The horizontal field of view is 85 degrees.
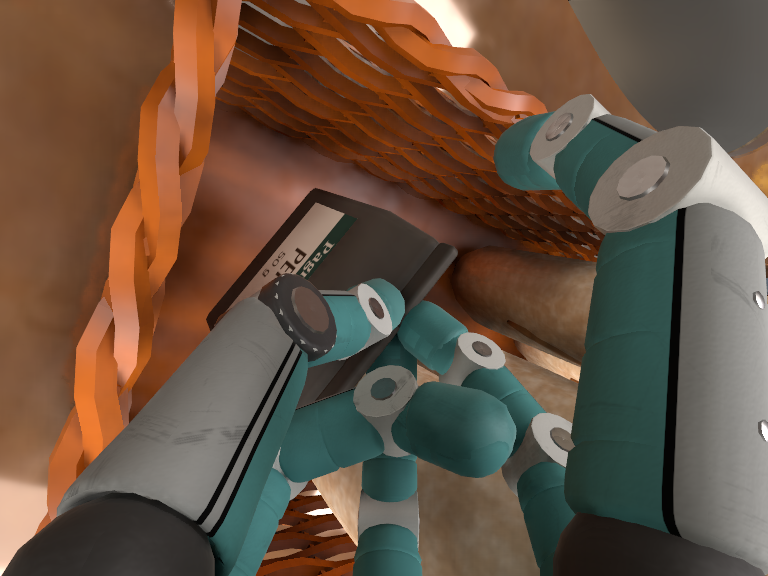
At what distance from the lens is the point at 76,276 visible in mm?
239

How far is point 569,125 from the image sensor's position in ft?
0.279

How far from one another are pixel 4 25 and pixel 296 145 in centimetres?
15.0

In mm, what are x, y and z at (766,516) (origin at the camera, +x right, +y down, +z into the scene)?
(34, 21, 38)

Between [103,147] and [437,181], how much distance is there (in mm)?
206

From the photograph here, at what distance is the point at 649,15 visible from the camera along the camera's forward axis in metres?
1.238

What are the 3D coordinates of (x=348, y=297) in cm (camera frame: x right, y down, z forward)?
(-0.9, 0.2, 10.4)

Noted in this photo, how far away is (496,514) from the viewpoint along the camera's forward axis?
141 mm

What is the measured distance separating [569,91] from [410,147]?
0.914 ft

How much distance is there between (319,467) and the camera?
0.325 feet

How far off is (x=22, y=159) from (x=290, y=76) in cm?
14.9

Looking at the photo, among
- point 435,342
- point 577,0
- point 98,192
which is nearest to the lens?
point 435,342

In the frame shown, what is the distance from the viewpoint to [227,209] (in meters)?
0.267

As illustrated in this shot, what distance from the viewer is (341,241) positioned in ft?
0.542

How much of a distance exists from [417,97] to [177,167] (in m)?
0.107

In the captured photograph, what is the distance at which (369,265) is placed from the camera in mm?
151

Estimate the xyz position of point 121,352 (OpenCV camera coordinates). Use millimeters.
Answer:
(-71, 18, 114)

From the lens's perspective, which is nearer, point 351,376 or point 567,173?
point 567,173

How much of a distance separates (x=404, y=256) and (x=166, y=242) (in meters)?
0.075

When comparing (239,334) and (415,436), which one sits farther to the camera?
(415,436)

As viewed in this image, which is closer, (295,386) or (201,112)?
(295,386)

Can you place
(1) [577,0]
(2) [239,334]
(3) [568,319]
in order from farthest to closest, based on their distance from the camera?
(1) [577,0] → (3) [568,319] → (2) [239,334]

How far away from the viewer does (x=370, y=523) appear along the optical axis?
122 mm
